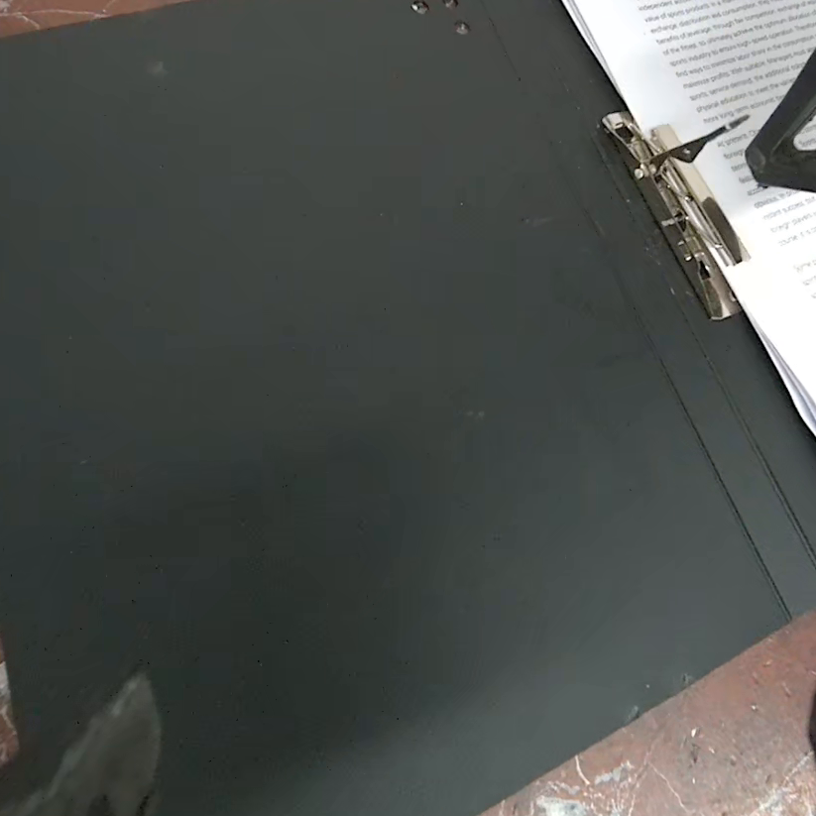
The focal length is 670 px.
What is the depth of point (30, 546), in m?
0.20
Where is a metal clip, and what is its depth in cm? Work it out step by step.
Pixel: (679, 200)
Endpoints: (634, 120), (739, 306)
Apparent size = √((739 − 634)² + (306 − 120)²) = 214 px
True size ≈ 9.1 cm
Distance from the camera = focal length × true size / apparent size = 670 × 9.1 / 214 = 28.5 cm
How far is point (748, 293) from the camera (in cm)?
28.0
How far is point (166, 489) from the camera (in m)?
0.22
